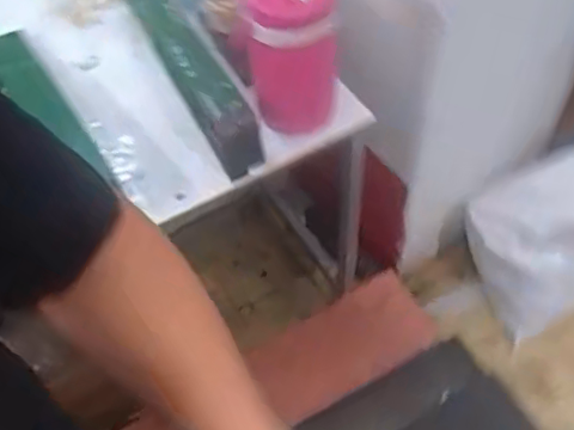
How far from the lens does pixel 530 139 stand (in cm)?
168.7

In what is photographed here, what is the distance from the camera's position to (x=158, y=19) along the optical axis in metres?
1.344

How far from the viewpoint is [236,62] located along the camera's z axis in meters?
1.293

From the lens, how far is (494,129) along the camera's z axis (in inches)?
64.30

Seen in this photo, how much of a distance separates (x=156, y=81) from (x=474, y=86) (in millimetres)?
687

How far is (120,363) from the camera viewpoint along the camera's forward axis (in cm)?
45.4

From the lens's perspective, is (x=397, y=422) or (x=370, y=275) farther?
(x=370, y=275)

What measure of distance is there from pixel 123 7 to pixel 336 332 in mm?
917

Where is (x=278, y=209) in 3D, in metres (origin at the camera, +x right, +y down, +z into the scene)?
(-0.023, -0.014, 1.897)

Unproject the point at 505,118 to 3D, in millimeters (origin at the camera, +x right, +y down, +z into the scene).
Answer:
(502, -221, 1624)

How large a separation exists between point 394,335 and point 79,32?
3.196 feet

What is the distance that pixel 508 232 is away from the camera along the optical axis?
1623 mm

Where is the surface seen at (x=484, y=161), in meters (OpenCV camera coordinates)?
(0.472, -0.127, 1.686)

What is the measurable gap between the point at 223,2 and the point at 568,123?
3.051 feet

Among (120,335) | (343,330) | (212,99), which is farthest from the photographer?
(343,330)

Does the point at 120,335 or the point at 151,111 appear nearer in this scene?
the point at 120,335

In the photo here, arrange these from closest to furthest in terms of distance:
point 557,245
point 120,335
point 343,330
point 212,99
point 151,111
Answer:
1. point 120,335
2. point 212,99
3. point 151,111
4. point 557,245
5. point 343,330

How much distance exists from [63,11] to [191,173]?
46.6 cm

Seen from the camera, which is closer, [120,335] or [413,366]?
[120,335]

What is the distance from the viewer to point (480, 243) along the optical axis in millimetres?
1682

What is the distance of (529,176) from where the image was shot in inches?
63.04

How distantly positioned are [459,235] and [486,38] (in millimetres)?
576

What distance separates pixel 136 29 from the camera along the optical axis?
53.02 inches
